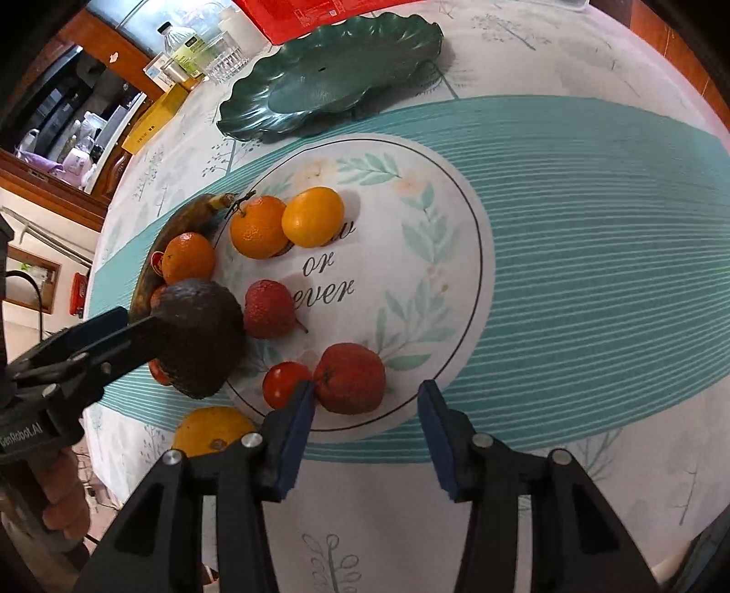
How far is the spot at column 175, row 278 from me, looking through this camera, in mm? 165mm
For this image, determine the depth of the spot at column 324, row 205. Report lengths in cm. 13.9cm
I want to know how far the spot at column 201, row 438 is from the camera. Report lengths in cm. 11.0cm
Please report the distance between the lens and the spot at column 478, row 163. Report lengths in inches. 5.5in
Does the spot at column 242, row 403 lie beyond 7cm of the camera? yes
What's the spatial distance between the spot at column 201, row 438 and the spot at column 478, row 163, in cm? 21.4cm
